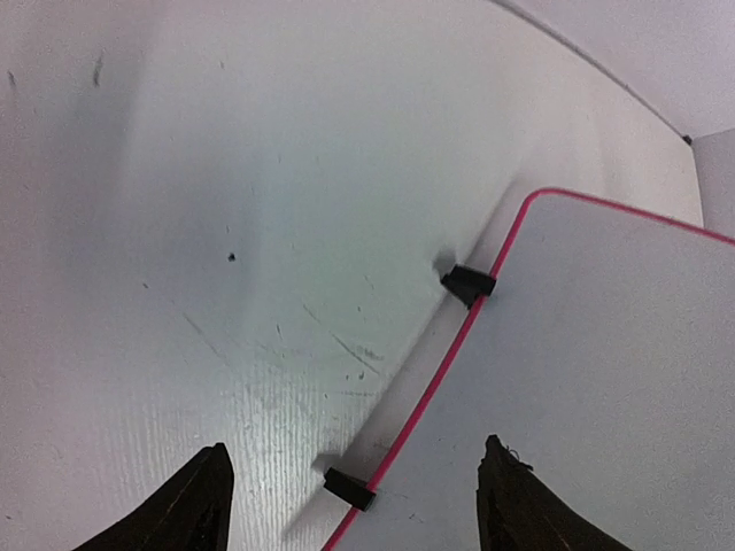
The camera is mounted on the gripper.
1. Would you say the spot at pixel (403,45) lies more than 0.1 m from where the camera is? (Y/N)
Y
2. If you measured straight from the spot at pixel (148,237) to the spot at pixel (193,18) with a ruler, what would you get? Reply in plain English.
Just about 0.155 m.
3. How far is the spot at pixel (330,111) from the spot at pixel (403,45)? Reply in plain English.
Just about 0.100 m.
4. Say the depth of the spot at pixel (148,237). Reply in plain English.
0.200 m or so.
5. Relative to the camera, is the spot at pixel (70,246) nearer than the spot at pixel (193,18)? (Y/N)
Y
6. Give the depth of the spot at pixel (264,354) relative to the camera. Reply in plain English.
Maybe 0.223 m.
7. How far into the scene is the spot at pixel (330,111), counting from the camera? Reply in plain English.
Close to 0.252 m.
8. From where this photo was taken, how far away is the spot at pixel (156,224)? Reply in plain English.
It's roughly 0.202 m from the lens.
